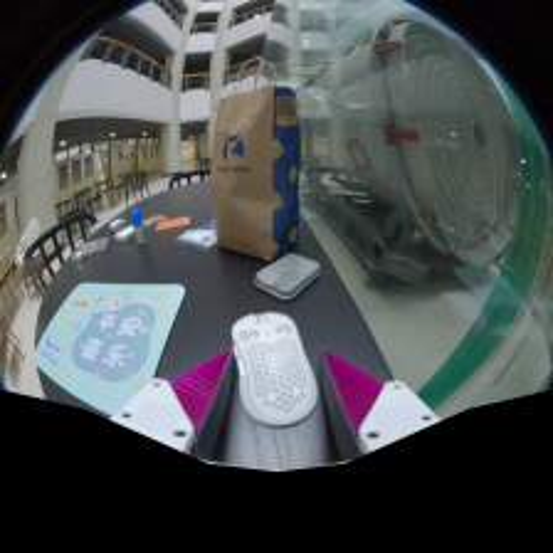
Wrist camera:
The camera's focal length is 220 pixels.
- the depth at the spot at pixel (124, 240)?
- Looks like 45.0 cm.
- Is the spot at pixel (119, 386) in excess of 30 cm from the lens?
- Nope.
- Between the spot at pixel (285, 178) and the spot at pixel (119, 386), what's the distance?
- Looks like 34.7 cm.
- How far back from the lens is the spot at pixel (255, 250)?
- That's 36.9 cm.
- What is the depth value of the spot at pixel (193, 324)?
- It's roughly 24.2 cm from the lens.
